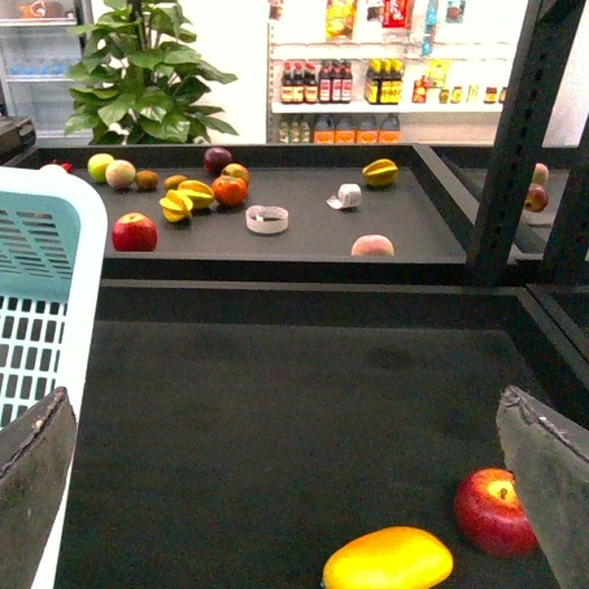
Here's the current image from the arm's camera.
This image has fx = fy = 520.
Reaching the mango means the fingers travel 5 in right, 15 in down and 8 in forward.
